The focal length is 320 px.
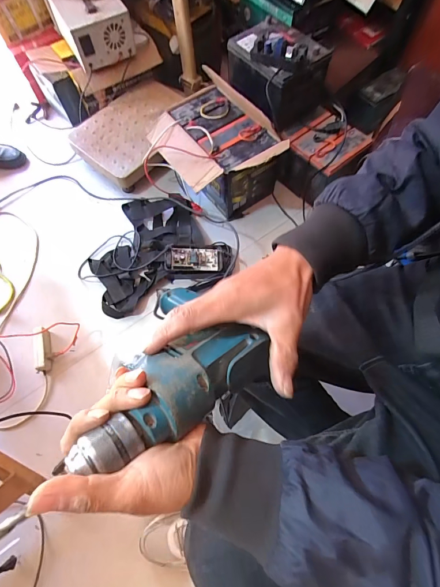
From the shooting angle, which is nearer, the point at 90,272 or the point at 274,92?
the point at 274,92

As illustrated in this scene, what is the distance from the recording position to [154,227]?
1035mm

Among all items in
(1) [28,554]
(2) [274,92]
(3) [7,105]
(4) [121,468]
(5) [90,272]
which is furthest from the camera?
(3) [7,105]

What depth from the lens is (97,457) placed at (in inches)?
8.97

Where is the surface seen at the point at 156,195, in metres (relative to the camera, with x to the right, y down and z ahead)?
(-0.206, -0.317, 1.048)

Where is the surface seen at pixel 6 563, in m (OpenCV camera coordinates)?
(-0.463, 0.585, 0.685)

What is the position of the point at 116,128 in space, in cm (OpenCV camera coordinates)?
(-35.0, -55.8, 109.8)

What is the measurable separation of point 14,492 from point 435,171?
91.6cm

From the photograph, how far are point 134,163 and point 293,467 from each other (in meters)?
1.035

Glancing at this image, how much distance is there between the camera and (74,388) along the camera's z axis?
86.7cm

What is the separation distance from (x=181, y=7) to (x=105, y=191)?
608 mm

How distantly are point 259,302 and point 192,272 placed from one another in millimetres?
661

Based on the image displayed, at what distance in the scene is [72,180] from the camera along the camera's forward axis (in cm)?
113.6

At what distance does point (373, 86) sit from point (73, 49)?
98.4cm

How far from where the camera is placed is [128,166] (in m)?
1.048

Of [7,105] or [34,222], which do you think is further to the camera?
[7,105]

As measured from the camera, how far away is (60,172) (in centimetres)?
118.6

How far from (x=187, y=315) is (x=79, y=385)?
0.717m

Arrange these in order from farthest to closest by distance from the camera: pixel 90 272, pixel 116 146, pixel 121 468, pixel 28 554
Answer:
pixel 116 146, pixel 90 272, pixel 28 554, pixel 121 468

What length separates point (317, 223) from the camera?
34.3cm

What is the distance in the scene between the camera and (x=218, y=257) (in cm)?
95.9

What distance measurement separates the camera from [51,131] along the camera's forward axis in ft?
3.720

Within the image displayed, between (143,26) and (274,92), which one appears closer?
(274,92)
